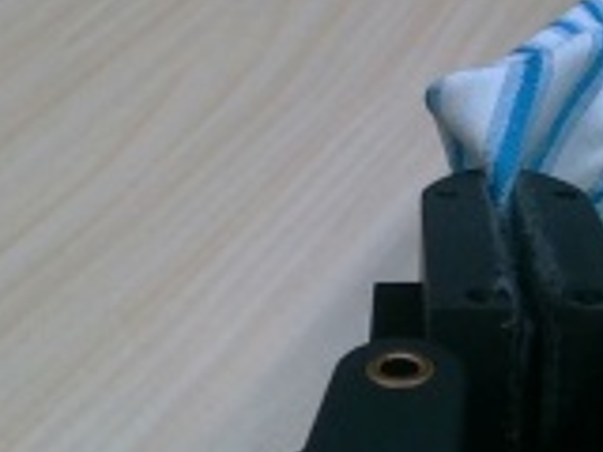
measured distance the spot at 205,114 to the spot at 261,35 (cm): 4.2
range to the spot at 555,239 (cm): 8.5
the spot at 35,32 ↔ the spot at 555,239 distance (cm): 27.3
